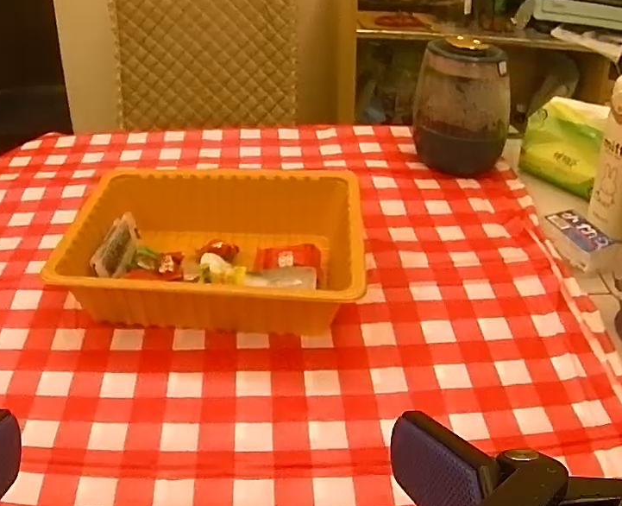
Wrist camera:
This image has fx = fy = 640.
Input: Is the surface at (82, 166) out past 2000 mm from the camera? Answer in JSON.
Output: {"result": false}
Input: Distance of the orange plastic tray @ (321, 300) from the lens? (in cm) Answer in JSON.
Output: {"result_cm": 50.5}
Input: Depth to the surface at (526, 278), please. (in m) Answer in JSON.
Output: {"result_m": 0.634}
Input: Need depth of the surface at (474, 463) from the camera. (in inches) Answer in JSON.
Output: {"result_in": 4.0}
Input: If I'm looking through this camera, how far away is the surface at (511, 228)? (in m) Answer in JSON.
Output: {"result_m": 0.712}
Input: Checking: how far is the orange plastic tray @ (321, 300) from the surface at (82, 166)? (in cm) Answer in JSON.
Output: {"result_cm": 48.6}
